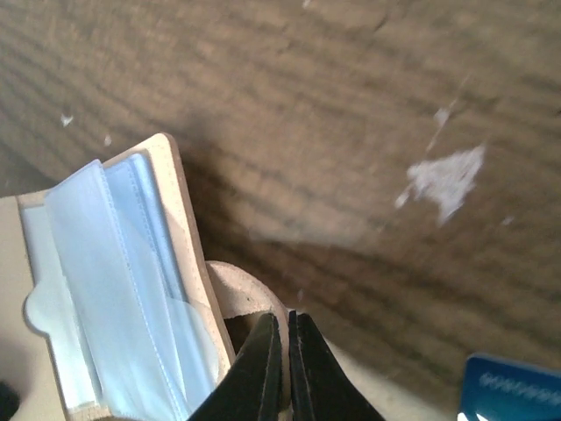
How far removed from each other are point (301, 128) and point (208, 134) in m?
0.034

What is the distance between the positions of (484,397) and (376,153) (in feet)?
0.219

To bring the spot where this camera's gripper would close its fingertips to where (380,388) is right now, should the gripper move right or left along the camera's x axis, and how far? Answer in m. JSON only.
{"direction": "right", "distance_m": 0.027}

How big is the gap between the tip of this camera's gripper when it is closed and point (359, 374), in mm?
26

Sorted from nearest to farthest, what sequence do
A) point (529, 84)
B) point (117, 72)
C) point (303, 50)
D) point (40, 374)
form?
point (529, 84)
point (303, 50)
point (117, 72)
point (40, 374)

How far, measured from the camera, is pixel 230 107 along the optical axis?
0.354ft

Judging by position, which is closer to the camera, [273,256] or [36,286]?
[273,256]

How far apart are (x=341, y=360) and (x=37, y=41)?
0.587 feet

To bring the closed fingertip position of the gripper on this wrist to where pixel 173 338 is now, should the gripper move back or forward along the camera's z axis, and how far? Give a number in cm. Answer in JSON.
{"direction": "forward", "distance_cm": 1.9}

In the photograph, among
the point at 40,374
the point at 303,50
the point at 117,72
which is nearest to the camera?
the point at 303,50

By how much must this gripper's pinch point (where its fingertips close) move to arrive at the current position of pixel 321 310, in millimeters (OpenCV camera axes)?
(11, -4, 7)

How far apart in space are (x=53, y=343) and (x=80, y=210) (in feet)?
0.224

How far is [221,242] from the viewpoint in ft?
0.380

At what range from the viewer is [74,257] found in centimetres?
13.5

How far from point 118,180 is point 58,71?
70 millimetres

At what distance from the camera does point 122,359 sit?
0.425 ft

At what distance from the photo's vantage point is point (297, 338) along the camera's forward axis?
7.7 cm

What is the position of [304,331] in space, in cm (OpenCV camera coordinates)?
(0.6, 2.8, 7.9)

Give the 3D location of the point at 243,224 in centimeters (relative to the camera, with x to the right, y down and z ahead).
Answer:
(-1.1, 0.5, 11.1)

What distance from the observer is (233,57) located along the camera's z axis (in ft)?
0.345

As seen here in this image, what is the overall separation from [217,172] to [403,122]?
0.059 meters

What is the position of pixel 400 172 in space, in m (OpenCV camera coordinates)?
(0.031, -0.010, 0.087)

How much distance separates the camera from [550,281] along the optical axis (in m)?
0.075

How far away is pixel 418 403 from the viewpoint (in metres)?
0.092

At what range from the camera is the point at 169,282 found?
0.366ft

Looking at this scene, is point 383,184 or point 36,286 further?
point 36,286

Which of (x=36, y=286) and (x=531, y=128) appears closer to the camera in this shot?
(x=531, y=128)
